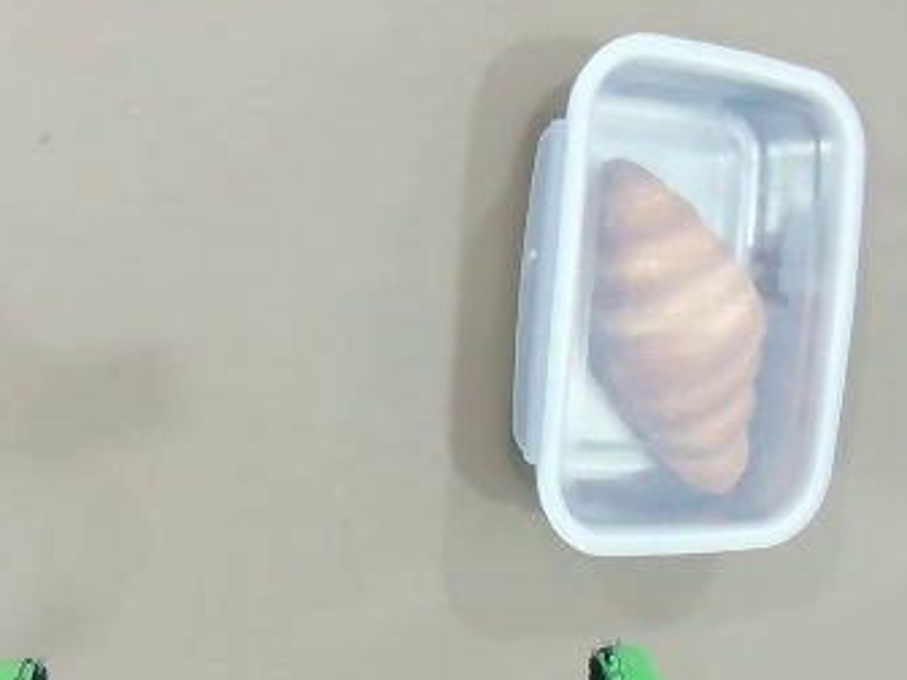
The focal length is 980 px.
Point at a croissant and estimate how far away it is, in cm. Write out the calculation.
Position in the image: (676, 319)
Opposite edges: (669, 471), (684, 199)
Span in pixels = √((684 − 669)² + (471 − 199)²) = 272 px
True span ≈ 12.1 cm
Depth = focal length × true span / span in pixels = 980 × 12.1 / 272 = 43.6 cm
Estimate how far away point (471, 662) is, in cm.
43.0
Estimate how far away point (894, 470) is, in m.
0.46
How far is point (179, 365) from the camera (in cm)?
37.7
